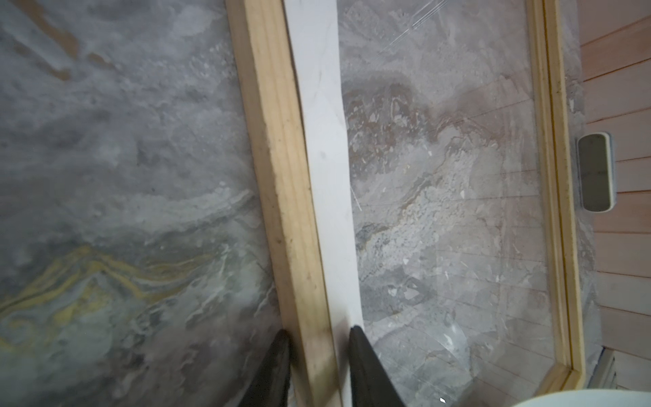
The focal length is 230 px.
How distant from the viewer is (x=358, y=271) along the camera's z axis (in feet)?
0.40

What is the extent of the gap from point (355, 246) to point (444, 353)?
4.26 inches

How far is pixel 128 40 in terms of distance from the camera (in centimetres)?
7.5

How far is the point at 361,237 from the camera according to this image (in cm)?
12.2

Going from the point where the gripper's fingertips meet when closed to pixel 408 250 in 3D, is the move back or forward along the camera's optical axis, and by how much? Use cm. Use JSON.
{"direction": "forward", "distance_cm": 4.7}

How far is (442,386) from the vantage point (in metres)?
0.16

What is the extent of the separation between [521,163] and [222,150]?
280 millimetres

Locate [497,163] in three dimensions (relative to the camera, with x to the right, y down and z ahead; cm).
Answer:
(15.9, -3.8, 20.3)

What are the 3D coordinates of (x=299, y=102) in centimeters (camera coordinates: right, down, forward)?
(-0.8, -4.1, 9.3)

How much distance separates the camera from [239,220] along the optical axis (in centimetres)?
9.1

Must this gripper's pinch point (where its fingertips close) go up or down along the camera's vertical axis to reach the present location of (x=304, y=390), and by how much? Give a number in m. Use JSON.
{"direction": "down", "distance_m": 0.018}

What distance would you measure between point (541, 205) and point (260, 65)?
0.32 m

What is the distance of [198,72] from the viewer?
85 millimetres

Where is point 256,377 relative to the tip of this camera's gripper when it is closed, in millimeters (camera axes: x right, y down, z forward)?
(-18, -4, -26)

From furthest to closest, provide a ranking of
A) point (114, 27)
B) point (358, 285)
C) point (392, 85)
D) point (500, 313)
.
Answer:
point (500, 313)
point (392, 85)
point (358, 285)
point (114, 27)

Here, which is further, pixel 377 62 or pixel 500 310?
pixel 500 310

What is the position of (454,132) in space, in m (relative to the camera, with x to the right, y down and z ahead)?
(0.100, -0.053, 0.169)

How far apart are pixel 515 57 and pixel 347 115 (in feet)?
0.75

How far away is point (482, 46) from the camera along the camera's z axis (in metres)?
0.19

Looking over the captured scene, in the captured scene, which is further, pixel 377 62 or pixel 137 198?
pixel 377 62

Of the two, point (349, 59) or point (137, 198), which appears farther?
point (349, 59)

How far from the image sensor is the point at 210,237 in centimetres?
8.6

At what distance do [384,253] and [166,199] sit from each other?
4.22 inches

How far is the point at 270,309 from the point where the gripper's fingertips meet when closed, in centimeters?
2.3

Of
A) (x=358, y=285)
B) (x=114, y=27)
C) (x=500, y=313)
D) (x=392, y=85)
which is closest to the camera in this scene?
(x=114, y=27)

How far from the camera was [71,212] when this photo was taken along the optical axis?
0.221 ft
